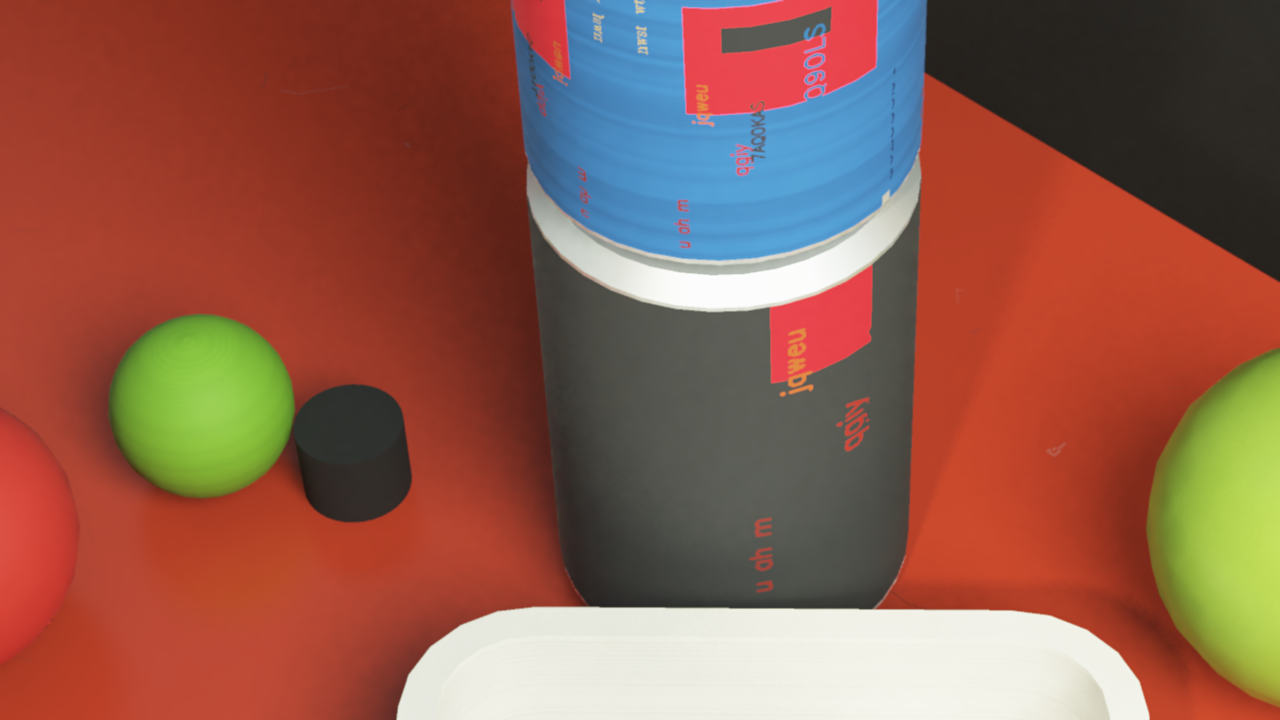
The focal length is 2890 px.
The depth of the cap at 353,453 is 61.5 centimetres.
A straight line from the ball at 201,406 to the cap at 353,453 would be 3.4 centimetres long.
Comparing the surface at 874,223 with the ball at 201,406, the nearer to the camera is the surface at 874,223.
Of the surface at 344,186 and the surface at 640,258, the one sitting further away is the surface at 344,186.
Measured from the camera, the surface at 654,291 is 51.9 centimetres away.
